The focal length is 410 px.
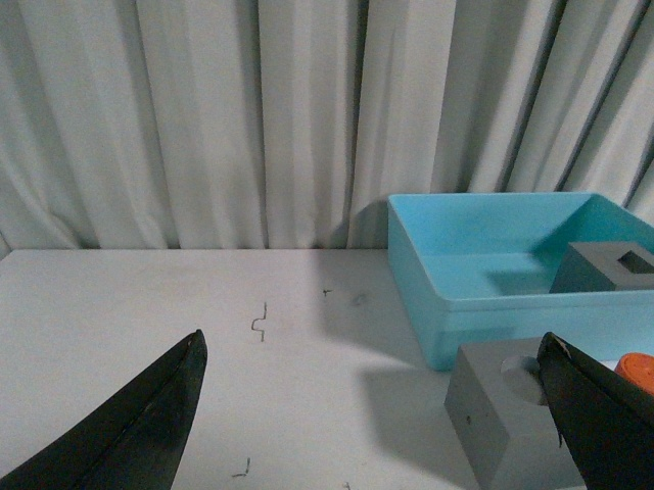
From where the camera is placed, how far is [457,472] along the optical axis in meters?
0.33

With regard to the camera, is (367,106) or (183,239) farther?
(183,239)

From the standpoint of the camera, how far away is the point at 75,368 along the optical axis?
420 mm

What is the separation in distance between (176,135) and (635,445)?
52.2cm

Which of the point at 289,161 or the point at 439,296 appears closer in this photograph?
the point at 439,296

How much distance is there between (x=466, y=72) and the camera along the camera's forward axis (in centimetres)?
49.7

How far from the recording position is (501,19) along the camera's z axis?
465 mm

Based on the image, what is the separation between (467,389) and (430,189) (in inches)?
12.70

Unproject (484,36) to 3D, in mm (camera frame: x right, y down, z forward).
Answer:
(186, -253, 475)

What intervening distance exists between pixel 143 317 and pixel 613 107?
0.65 m

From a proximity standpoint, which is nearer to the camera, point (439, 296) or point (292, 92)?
point (439, 296)

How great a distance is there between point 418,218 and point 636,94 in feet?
1.01

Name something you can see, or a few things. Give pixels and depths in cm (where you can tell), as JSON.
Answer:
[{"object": "round-recess cube", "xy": [511, 423], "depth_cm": 27.8}, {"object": "box", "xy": [491, 296]}]

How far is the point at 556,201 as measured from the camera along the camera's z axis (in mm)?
583

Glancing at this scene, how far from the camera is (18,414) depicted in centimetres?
37.2

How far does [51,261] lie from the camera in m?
0.58

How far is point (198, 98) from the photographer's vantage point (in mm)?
477

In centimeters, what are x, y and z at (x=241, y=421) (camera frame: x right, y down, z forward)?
(-7.8, 15.5, 37.0)
